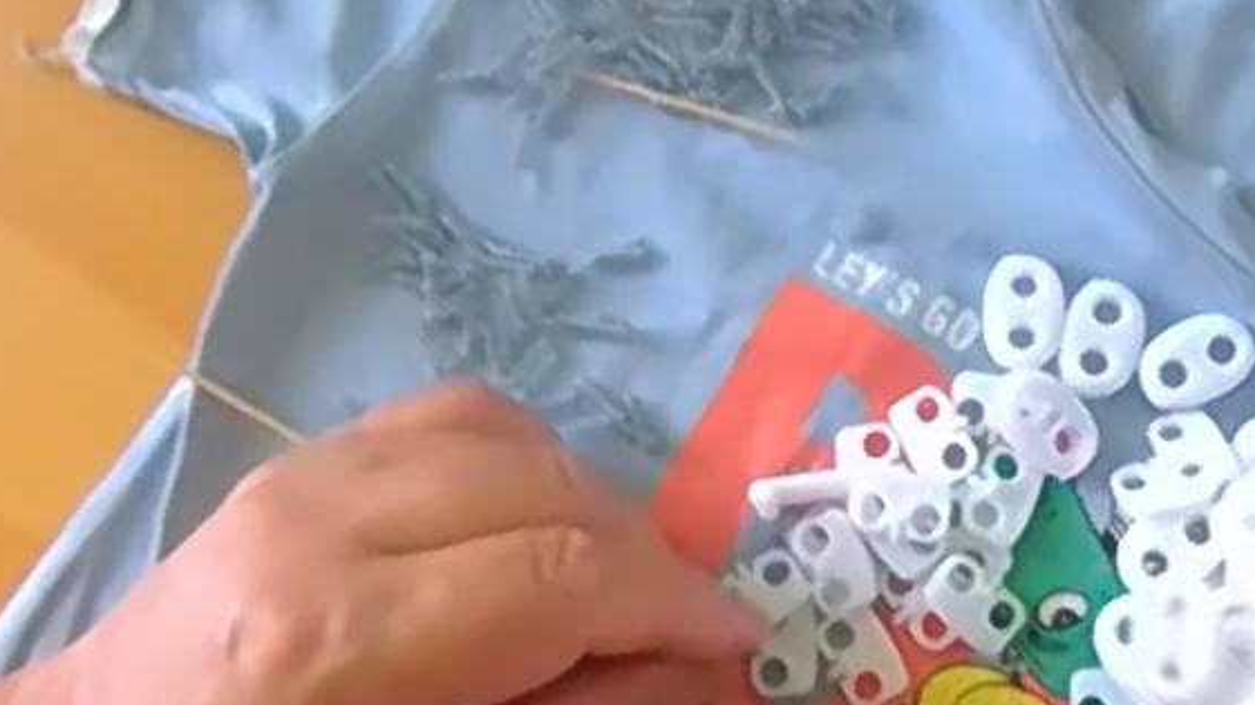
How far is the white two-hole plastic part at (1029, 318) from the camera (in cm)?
31.0
